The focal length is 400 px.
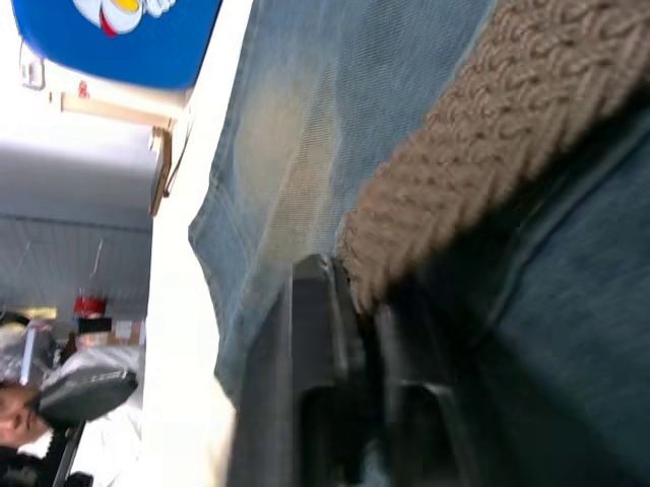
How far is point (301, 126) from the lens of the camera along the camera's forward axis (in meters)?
0.187

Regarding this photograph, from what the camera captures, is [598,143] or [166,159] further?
[166,159]

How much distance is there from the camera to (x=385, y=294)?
69 mm

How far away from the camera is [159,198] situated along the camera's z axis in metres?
0.723

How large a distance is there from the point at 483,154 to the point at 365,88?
8.2 centimetres

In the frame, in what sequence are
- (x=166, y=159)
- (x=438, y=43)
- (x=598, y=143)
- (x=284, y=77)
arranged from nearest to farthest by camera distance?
1. (x=598, y=143)
2. (x=438, y=43)
3. (x=284, y=77)
4. (x=166, y=159)

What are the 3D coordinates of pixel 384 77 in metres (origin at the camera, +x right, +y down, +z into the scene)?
(0.020, -0.054, 0.132)

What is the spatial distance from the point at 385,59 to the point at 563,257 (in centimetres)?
9.2

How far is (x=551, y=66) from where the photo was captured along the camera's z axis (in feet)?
0.208

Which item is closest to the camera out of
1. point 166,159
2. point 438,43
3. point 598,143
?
point 598,143

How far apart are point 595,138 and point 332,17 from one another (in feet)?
0.454

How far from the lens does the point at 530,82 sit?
0.214ft

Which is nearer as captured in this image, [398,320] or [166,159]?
[398,320]

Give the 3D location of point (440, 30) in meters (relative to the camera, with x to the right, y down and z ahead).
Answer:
(0.033, -0.059, 0.111)

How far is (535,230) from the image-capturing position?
2.79 inches

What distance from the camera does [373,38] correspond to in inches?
5.47

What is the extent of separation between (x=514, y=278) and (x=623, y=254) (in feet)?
0.057

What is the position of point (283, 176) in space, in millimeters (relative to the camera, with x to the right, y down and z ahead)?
(-19, -31, 193)

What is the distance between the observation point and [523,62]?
0.220 ft

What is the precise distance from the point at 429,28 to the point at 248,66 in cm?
19.7

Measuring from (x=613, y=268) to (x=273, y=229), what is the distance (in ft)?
0.467

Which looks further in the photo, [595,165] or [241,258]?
[241,258]

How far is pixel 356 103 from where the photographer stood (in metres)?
0.144
